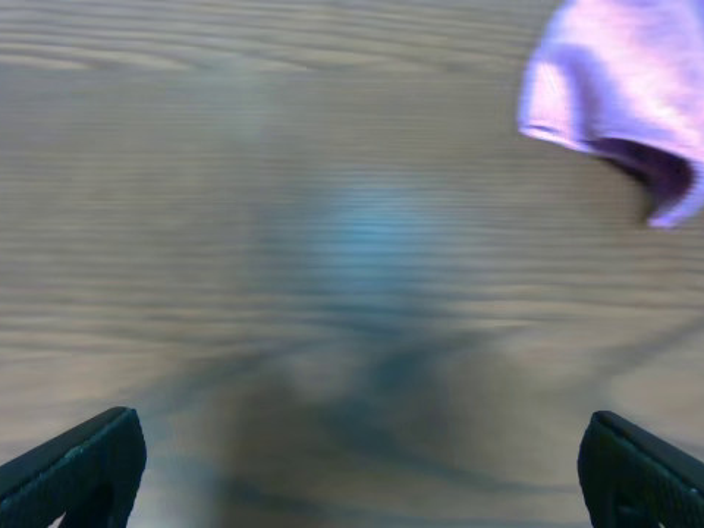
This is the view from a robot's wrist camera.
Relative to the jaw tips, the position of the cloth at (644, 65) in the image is higher.
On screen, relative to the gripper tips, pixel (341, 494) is lower.
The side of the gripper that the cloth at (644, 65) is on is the right.
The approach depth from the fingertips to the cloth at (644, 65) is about 25.1 cm.
